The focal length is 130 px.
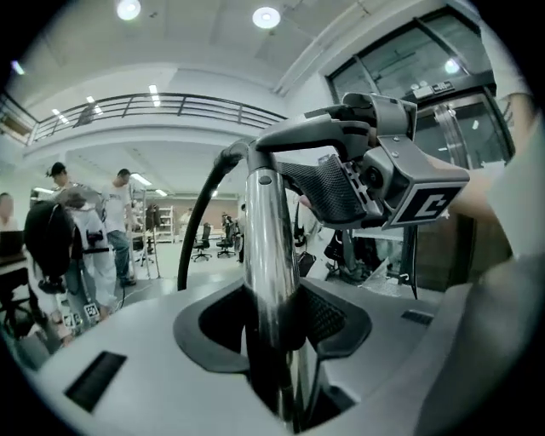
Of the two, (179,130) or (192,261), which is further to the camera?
(192,261)

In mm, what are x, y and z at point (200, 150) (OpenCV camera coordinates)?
(-1428, -1299, 2252)

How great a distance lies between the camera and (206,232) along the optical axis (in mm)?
4057

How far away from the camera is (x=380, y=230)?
172.7cm

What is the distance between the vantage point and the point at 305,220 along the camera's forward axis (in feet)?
7.42

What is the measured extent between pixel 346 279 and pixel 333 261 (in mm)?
359

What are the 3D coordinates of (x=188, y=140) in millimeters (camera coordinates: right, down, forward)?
(-1478, -1334, 1881)

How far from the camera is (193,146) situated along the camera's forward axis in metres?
2.04

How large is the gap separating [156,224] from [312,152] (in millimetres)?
3569

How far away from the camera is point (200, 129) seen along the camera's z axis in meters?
1.96

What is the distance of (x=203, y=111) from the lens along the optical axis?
2.15 metres

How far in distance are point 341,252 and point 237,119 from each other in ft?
11.14

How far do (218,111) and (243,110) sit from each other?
603mm

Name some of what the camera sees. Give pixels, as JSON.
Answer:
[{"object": "chrome tube", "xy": [267, 248]}]

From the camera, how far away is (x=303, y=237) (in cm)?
266.6

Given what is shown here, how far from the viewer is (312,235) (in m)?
2.07

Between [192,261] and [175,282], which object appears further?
[192,261]
